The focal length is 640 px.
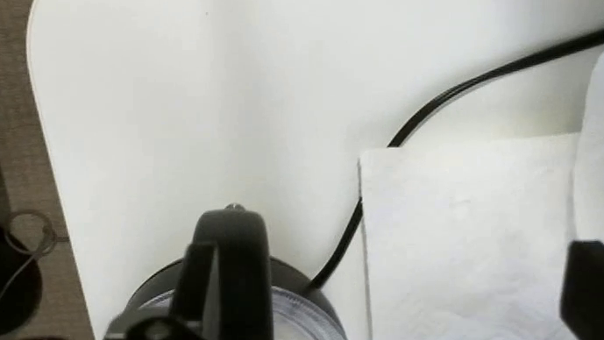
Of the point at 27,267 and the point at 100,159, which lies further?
the point at 27,267

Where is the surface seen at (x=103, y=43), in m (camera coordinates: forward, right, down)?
(0.352, -0.109, -0.070)

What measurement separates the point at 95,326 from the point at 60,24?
0.201 m

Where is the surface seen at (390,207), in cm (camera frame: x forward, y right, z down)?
(39.0, 5.3, 2.3)

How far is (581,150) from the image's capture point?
1.245ft

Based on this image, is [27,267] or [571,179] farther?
[27,267]

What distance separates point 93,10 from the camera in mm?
345

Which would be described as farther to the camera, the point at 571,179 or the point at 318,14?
the point at 571,179

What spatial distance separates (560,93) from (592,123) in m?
0.025

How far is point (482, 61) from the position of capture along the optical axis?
369 mm

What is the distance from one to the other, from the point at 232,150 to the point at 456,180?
5.27 inches

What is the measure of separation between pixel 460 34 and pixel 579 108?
0.280 feet

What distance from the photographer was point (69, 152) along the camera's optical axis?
374 mm

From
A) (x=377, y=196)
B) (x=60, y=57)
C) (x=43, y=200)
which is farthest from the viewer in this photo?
(x=43, y=200)

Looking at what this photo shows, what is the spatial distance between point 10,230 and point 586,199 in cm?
128.1

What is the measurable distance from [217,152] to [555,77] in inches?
7.80

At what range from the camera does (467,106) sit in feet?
1.239

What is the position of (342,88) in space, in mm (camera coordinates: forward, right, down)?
(369, 23, -47)

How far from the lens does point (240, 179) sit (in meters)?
0.387

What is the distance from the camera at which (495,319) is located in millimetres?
423

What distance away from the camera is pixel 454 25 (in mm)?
360

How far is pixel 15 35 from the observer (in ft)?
3.780

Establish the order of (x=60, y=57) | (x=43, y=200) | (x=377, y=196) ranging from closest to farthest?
(x=60, y=57), (x=377, y=196), (x=43, y=200)
